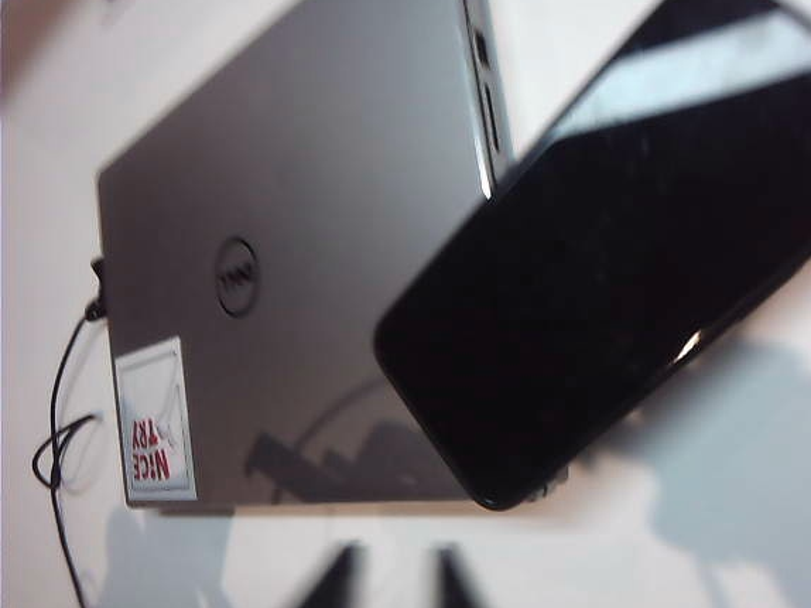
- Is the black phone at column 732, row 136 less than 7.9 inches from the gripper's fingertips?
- yes
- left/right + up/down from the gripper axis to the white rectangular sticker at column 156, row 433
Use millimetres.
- You'd move 176 millimetres left and 177 millimetres down.
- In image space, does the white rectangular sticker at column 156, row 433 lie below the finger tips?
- No.
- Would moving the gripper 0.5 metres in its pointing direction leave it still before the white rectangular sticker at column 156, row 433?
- no
